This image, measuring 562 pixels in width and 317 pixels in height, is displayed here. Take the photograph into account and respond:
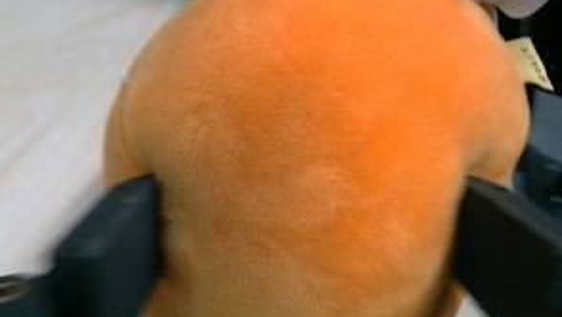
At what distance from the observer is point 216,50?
80 millimetres

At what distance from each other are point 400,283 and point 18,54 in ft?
0.689

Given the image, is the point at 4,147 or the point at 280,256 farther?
the point at 4,147

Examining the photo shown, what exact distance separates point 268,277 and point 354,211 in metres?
0.019

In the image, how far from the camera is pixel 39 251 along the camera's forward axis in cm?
14.2

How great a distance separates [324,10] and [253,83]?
21mm

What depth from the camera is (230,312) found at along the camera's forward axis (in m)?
0.074

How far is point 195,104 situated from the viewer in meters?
0.078

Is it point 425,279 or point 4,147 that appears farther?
point 4,147

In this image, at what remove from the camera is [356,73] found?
0.078 m

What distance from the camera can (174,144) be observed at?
7.8 cm

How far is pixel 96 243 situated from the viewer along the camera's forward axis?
0.198 feet

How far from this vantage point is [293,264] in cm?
7.0

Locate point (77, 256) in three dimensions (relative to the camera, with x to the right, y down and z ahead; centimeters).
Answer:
(-2.9, 1.4, 5.8)

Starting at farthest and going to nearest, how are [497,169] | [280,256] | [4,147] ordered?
[4,147]
[497,169]
[280,256]

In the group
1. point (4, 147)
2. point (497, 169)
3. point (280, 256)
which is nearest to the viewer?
point (280, 256)

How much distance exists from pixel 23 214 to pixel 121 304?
0.353ft

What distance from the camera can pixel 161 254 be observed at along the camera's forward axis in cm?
8.2

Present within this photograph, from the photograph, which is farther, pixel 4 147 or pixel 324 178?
pixel 4 147

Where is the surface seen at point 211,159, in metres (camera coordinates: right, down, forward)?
(-0.013, 0.000, 0.075)

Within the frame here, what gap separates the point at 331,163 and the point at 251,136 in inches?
0.59

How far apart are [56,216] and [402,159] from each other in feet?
0.436

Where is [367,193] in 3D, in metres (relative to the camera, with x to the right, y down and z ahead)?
(0.015, 0.006, 0.072)
